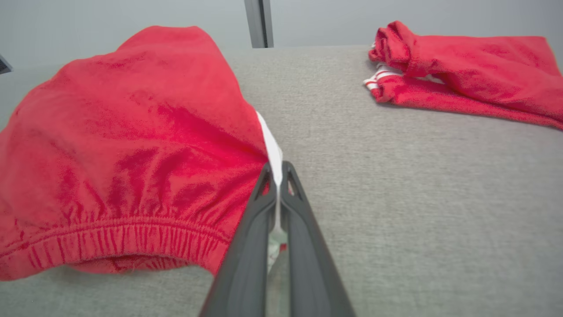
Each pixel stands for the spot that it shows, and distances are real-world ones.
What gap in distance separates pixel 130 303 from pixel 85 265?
0.04 metres

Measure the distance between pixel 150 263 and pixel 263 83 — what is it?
0.643 feet

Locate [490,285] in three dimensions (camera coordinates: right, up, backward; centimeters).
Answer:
(11.2, -6.9, -10.7)

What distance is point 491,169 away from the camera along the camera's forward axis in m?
0.15

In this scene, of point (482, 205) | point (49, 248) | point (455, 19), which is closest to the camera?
point (49, 248)

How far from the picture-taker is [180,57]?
0.541 feet

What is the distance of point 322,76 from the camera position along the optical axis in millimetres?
248

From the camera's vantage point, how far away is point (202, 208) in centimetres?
12.7

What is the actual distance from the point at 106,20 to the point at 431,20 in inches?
34.46

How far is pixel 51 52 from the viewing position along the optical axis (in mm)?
693

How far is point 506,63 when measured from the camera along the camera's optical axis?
0.664 feet

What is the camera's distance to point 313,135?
18.1 centimetres

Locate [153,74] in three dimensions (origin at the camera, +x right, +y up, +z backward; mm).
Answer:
(-96, 62, -162)

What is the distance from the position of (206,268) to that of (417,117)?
8.03 inches

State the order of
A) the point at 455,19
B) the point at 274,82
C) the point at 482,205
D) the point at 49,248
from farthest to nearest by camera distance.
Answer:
the point at 455,19 → the point at 274,82 → the point at 482,205 → the point at 49,248

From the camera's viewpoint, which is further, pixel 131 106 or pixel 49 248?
pixel 131 106

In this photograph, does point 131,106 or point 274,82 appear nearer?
point 131,106

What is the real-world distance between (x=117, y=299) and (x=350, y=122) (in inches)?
7.99

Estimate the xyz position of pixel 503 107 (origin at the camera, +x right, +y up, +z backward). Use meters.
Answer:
(0.201, 0.044, -0.184)

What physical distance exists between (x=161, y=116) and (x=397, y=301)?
0.18m

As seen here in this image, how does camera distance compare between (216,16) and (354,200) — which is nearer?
(354,200)

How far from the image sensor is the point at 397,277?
0.11 m

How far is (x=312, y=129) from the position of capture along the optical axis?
185 millimetres
